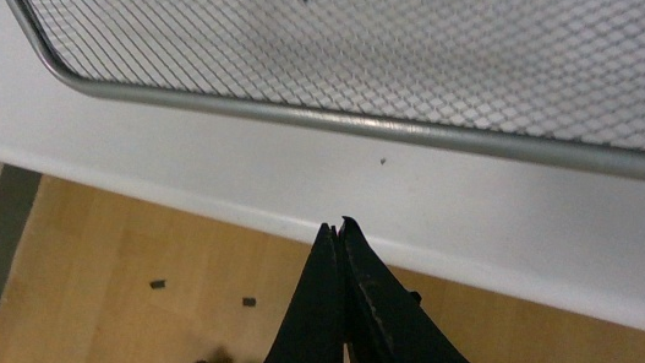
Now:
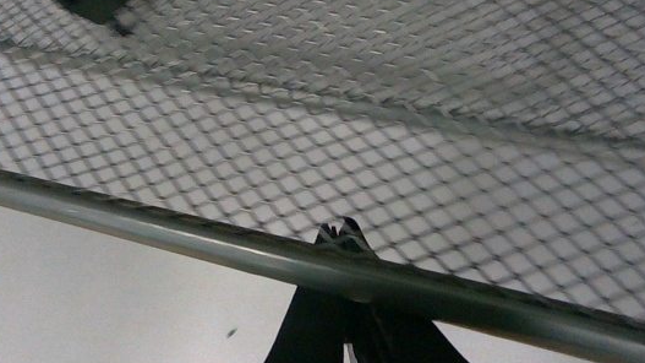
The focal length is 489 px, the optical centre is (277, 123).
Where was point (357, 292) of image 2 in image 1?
on the gripper
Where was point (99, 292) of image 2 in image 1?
[270, 154]
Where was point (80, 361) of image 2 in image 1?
[256, 205]
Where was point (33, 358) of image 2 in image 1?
[219, 207]
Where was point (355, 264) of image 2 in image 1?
on the gripper
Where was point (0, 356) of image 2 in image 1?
[193, 207]
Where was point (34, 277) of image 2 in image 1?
[219, 148]
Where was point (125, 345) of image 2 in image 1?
[292, 191]
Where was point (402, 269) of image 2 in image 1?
on the gripper
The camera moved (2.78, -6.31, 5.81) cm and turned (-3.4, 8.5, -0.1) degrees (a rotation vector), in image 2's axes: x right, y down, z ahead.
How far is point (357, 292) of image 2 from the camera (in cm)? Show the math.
Same point in image 1: it moves with the camera, so can't triangulate
Depth ≈ 7.4 cm
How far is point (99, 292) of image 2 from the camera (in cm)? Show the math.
Same point in image 1: (270, 154)
Lens distortion: small
Without the rotation = (270, 154) rotated by (3.4, -8.5, 0.1) degrees = (197, 125)
Parallax in y = 125 - 292 = -167 px
Pixels from centre = 125 - 123 = 2 px
Depth = (focal length * move down - pixels from centre * move ahead) / parallax = (489 * (-6.31) - 2 * 5.81) / (-167) = (-3085.59 - 11.62) / (-167) = -3097.21 / (-167) = 18.5 cm
